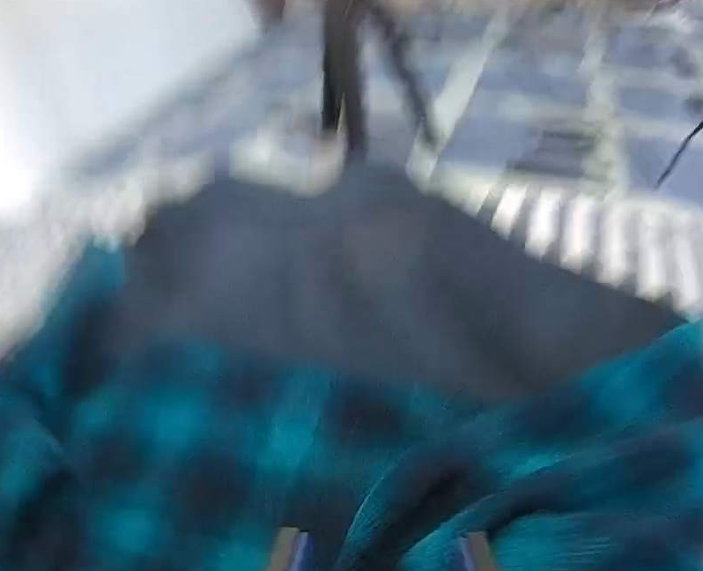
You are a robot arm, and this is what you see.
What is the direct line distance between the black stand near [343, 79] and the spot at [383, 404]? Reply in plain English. Straight line: 264 mm.
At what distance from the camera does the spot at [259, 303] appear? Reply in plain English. Around 290 mm.
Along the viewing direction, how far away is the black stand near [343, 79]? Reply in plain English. Looks like 393 mm.
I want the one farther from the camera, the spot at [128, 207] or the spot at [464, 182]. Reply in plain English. The spot at [128, 207].
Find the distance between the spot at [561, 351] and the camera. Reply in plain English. 231 mm.
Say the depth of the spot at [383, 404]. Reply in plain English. Somewhere near 231 mm.
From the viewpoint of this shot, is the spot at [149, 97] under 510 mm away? no
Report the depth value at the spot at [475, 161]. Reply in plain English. Depth: 422 mm.
